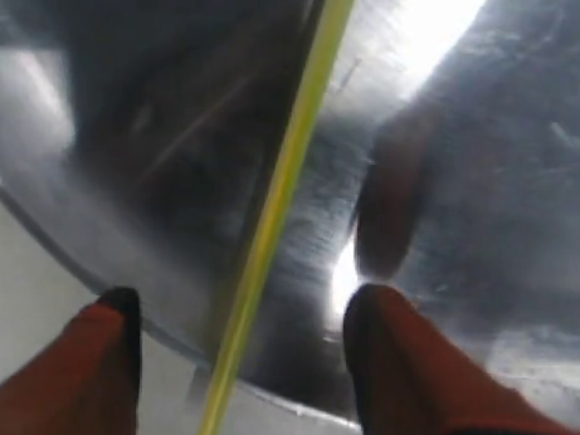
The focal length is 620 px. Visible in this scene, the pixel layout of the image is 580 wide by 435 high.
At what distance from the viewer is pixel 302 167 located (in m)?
0.13

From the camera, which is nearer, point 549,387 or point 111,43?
point 111,43

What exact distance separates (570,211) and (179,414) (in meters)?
0.11

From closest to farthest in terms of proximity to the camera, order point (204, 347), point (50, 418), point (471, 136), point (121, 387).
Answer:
1. point (50, 418)
2. point (121, 387)
3. point (471, 136)
4. point (204, 347)

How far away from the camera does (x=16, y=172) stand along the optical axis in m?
0.13

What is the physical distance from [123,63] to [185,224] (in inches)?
1.48

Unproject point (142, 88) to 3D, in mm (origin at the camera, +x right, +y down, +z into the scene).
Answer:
(-30, -27, 125)

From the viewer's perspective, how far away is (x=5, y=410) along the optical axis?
0.242 ft

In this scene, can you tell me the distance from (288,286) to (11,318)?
0.253ft

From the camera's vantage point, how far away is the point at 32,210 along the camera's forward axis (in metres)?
0.14

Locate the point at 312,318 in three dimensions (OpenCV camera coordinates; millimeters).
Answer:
(5, 23, 146)

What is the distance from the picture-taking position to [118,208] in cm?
13.5

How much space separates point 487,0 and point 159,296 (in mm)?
92

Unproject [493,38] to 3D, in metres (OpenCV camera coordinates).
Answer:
(0.037, -0.033, 0.115)

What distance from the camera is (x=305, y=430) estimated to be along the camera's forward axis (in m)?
0.17

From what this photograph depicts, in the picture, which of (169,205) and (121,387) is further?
(169,205)

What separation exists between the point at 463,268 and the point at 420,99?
0.128ft

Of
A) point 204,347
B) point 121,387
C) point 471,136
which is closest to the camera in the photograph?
point 121,387

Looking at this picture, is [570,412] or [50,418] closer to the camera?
[50,418]

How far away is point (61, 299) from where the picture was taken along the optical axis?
0.521ft

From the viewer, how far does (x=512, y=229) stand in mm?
132

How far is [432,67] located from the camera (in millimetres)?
119

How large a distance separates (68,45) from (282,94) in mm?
44
